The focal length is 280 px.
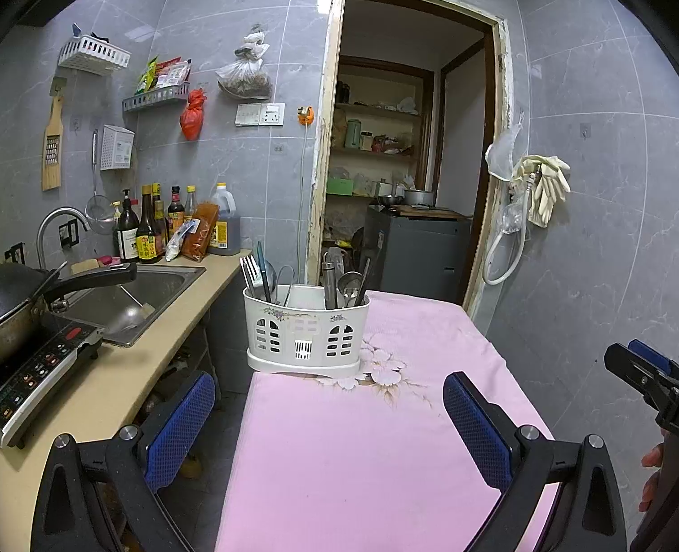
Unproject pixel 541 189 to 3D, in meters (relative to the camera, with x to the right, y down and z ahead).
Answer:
(0.704, -0.316, 0.743)

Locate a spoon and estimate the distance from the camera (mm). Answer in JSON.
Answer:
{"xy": [349, 285], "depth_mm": 412}

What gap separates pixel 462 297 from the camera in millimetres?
1187

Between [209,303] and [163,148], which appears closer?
[209,303]

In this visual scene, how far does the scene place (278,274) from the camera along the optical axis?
3.357 feet

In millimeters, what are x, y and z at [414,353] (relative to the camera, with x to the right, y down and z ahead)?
(143, 146, 498)

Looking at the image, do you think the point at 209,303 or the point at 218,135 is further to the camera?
the point at 218,135

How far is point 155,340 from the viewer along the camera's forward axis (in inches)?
16.37

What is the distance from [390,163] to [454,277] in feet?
3.898

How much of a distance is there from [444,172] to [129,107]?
1.925 m

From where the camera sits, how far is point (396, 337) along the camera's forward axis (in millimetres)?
544

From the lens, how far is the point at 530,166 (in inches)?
30.49

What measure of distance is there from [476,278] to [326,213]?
1412mm

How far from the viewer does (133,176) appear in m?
0.808

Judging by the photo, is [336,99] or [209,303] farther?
[336,99]

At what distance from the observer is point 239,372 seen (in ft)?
3.773

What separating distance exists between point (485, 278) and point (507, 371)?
0.594 m

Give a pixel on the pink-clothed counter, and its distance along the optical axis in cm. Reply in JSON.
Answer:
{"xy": [356, 454], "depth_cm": 28.6}

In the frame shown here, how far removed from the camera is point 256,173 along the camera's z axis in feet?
2.924
